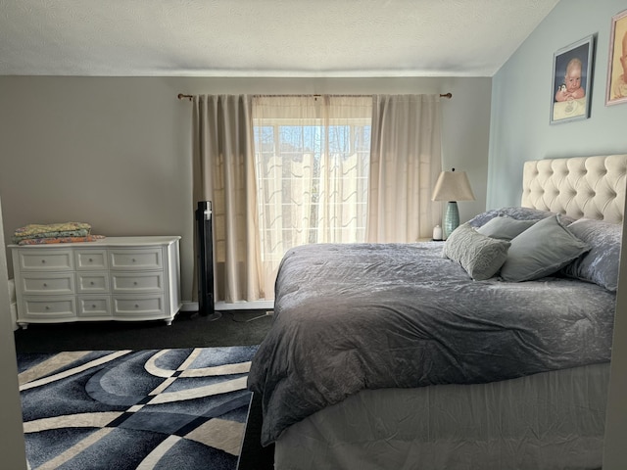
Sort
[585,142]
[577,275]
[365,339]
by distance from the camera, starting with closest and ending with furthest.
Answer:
[365,339], [577,275], [585,142]

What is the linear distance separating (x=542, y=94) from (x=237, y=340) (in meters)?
3.12

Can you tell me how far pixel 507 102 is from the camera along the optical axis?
401 cm

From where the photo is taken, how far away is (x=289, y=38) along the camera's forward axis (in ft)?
11.9

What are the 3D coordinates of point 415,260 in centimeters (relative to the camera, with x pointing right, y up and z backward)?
(65, -16, -280)

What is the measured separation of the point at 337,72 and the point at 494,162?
68.8 inches

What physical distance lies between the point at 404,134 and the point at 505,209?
1399 millimetres

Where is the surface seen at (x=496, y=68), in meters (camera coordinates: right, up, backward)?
(1.72, 1.57, -4.16)

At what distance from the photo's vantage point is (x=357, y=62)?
4.02m

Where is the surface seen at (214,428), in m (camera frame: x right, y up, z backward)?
(-0.52, -1.02, -2.32)

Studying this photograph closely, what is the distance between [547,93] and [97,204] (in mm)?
4036

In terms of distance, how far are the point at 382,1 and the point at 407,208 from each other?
6.06 ft

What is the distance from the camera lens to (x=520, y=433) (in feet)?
6.13

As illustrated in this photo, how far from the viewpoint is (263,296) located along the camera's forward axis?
173 inches

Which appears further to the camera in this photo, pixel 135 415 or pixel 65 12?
pixel 65 12

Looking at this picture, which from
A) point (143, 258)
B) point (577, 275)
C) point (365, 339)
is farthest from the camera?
point (143, 258)

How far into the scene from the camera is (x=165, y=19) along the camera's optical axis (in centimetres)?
334

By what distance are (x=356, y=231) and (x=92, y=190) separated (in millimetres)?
2565

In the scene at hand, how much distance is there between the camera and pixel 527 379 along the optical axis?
1848 mm

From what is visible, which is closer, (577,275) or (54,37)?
(577,275)

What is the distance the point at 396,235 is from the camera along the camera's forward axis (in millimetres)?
4324

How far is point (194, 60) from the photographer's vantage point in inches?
154

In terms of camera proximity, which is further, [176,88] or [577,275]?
[176,88]
